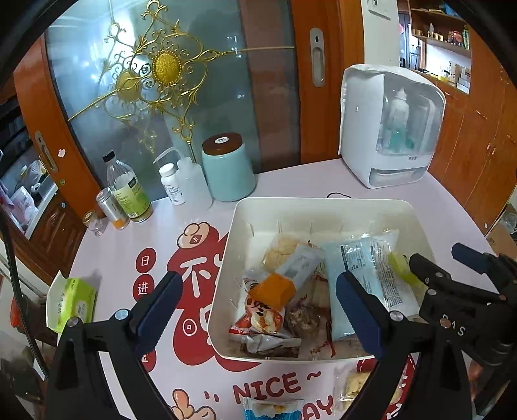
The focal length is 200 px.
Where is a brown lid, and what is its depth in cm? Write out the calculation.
Position in the image: (223, 145)
Edges: (202, 148), (242, 140)
Apparent span = √((242 − 202)² + (148 − 140)²) = 41 px
Real span ≈ 8.4 cm
Depth = focal length × real span / apparent span = 200 × 8.4 / 41 = 41.0 cm
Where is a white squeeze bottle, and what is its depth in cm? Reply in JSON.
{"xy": [191, 181], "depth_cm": 39.5}
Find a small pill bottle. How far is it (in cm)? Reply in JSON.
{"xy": [171, 187], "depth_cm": 43.6}
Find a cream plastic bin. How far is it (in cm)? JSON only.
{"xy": [320, 207], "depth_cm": 32.1}
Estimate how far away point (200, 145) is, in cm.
46.8
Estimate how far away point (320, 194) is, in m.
0.446
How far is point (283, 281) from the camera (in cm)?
24.0
